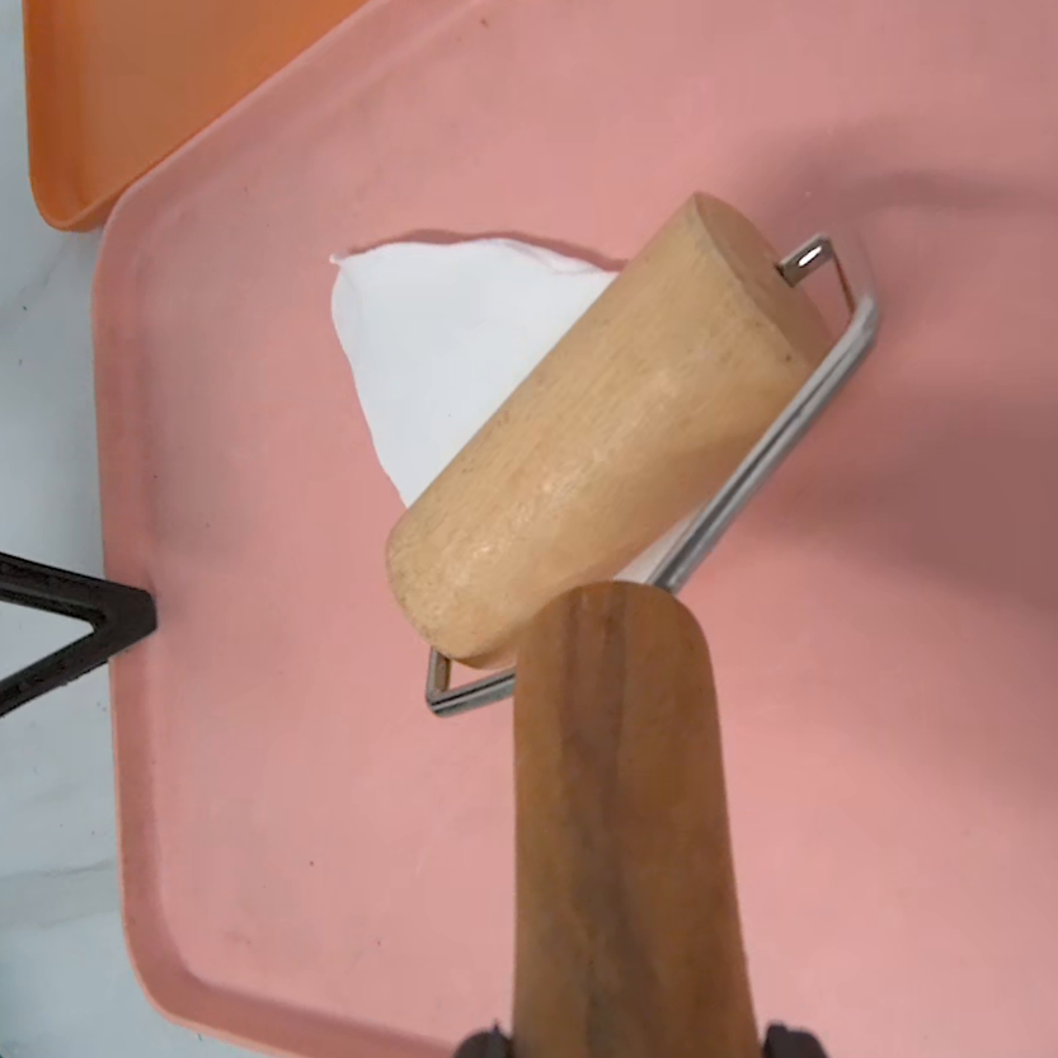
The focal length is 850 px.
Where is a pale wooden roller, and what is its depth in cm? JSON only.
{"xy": [687, 357], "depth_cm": 13.8}
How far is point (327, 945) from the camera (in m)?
0.249
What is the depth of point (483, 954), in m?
0.214
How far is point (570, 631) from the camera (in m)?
0.099
